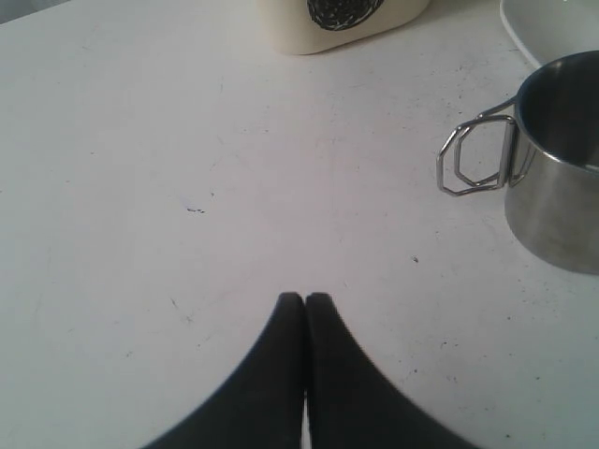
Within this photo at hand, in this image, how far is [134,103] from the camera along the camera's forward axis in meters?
0.423

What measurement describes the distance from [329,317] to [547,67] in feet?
0.602

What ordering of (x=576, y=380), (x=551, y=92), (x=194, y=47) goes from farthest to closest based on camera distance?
(x=194, y=47) > (x=551, y=92) > (x=576, y=380)

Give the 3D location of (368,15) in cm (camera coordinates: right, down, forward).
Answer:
(5.9, -15.9, 39.1)

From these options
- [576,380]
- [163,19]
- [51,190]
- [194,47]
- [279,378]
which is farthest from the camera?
[163,19]

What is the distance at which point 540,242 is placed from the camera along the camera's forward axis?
9.46 inches

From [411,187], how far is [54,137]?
0.318 meters

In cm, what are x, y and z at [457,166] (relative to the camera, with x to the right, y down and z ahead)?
(10.1, -2.4, 29.3)

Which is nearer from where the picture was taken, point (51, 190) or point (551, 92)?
point (551, 92)

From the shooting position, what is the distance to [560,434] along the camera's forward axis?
192 millimetres

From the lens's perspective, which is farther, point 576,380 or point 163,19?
point 163,19

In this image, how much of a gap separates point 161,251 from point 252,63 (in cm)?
21.1

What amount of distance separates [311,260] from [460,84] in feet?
0.598

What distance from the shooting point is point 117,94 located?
0.439m

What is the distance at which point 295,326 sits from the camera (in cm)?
9.6

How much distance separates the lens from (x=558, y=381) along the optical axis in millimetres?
204

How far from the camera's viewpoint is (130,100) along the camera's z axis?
428 millimetres

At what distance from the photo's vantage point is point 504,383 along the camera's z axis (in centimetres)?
20.8

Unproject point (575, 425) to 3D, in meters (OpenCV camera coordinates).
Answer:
(0.115, 0.092, 0.193)

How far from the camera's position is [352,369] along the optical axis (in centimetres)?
8.1

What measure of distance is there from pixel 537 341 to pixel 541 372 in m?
0.014

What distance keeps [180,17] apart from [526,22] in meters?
0.354

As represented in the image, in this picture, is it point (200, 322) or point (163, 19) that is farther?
point (163, 19)
